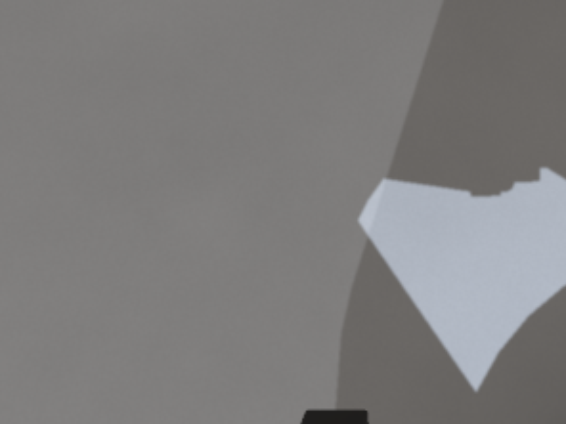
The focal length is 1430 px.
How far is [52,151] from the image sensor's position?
0.284m

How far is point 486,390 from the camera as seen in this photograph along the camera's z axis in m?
0.275

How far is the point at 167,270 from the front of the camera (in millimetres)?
279

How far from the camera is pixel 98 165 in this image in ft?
0.929

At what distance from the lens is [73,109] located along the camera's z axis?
0.286 m

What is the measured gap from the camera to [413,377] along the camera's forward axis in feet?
0.903
